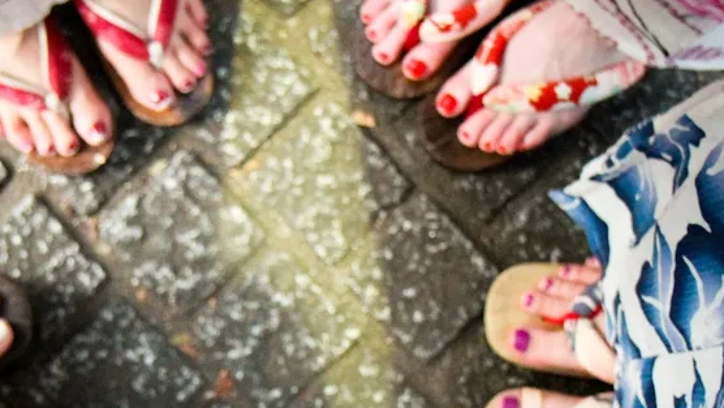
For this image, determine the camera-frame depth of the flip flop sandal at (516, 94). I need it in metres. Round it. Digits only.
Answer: 0.87
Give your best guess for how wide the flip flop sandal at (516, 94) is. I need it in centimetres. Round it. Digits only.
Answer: 10
